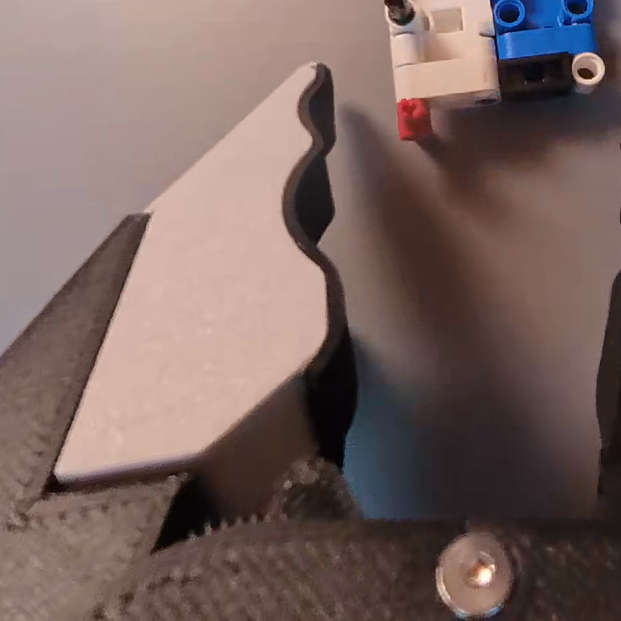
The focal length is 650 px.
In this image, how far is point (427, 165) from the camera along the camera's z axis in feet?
0.49

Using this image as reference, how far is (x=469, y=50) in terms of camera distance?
13.5cm

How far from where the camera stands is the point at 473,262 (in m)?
0.15

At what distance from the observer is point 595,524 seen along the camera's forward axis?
0.06 metres

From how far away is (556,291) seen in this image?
14.3cm

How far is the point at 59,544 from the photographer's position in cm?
7.0

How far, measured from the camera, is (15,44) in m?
0.17

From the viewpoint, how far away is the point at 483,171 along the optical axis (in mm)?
145

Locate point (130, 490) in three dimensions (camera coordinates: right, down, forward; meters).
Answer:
(-0.014, 0.015, 0.073)

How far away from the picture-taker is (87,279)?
9.2cm
